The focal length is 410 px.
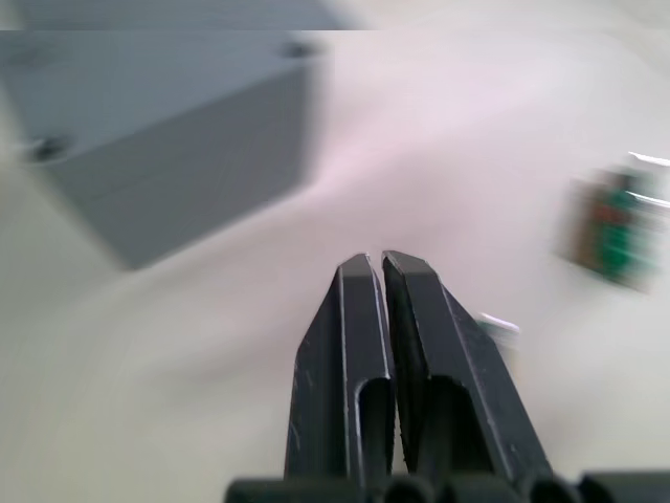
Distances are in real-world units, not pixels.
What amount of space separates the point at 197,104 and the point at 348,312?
0.206 ft

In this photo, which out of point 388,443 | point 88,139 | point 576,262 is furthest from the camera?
point 576,262

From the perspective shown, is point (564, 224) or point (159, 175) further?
point (564, 224)

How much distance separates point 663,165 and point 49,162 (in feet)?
0.683

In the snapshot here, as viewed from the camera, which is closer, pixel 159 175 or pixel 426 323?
pixel 426 323

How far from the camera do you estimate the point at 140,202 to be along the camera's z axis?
11.0 cm

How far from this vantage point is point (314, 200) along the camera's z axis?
14.7 centimetres

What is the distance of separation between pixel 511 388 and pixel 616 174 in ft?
0.450

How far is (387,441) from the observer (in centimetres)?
6.4

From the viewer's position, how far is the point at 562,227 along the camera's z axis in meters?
0.146

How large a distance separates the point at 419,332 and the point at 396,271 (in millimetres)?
18

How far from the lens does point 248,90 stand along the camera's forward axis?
10.2cm

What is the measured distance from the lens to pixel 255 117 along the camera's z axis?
11.1 cm

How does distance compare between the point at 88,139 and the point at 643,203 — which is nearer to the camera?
the point at 88,139

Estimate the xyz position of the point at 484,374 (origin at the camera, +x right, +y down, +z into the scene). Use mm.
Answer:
(23, 20, 63)

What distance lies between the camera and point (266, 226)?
141 mm

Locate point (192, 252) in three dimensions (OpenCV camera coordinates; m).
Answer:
(-0.047, 0.001, 0.134)

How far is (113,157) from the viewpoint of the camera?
0.094 m

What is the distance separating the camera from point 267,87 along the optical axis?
0.104 metres

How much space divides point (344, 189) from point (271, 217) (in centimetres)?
2.9

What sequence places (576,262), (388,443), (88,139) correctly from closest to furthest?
(388,443) < (88,139) < (576,262)

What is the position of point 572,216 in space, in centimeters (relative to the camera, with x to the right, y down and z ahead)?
(8.7, -1.1, 14.8)

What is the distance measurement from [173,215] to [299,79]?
5.5cm
